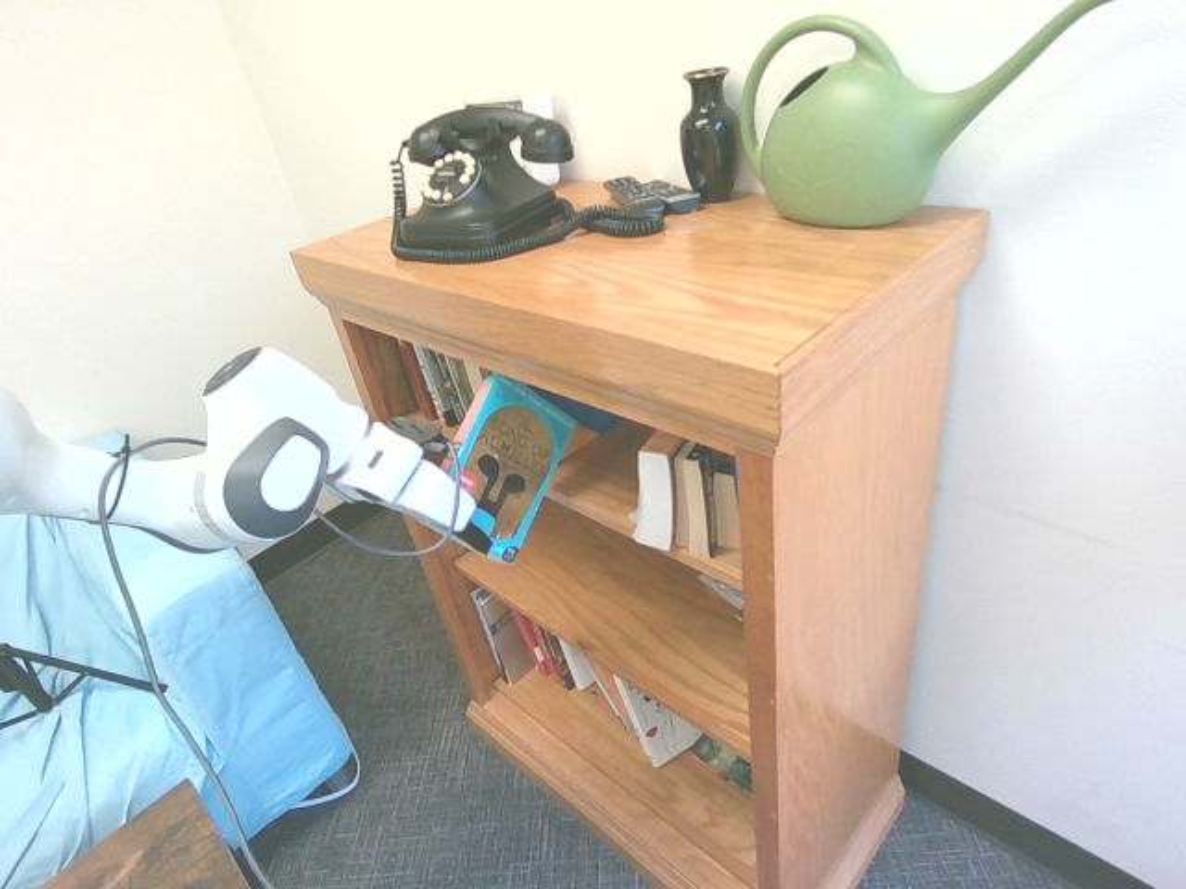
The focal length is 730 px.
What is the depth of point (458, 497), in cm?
73.8
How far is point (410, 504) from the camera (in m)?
0.711
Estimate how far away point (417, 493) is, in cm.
71.5
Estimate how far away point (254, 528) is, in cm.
62.6
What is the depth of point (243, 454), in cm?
62.6
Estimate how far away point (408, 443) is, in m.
0.719
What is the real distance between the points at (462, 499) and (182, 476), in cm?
25.6
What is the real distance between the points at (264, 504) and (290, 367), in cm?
13.4
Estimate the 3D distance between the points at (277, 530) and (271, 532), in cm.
0.5
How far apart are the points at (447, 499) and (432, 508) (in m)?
0.018
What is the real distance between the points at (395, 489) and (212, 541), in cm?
16.9
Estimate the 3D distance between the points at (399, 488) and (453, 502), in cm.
5.7
